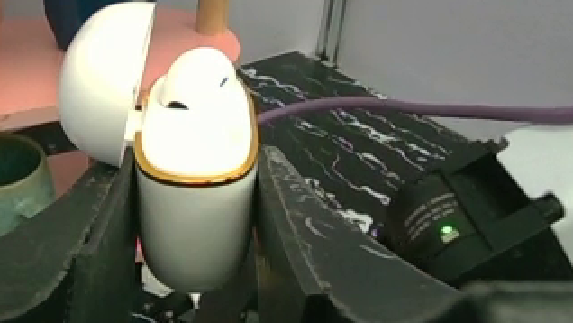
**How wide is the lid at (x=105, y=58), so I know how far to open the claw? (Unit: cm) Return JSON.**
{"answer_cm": 1.4}

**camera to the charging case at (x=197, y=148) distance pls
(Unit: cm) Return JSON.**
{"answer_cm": 12.1}

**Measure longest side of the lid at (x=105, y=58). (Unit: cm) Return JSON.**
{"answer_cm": 2.9}

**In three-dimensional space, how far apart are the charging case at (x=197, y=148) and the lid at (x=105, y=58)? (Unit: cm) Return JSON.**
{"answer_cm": 2.2}

